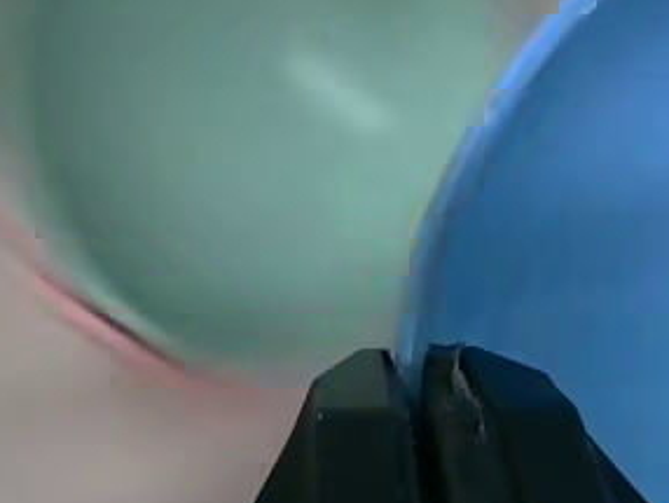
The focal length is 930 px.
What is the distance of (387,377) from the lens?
85 mm

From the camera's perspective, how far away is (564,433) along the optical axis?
0.075 meters

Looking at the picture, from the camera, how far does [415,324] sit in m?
0.099

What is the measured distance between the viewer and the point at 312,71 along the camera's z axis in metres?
0.282

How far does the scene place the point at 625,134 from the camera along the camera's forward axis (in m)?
0.123

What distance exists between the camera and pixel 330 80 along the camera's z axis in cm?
28.3

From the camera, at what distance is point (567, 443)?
0.074 meters

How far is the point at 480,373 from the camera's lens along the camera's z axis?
0.279 ft

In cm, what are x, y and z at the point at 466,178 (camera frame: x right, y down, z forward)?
(1.5, -0.8, 10.4)

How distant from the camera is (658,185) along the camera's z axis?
12.9cm
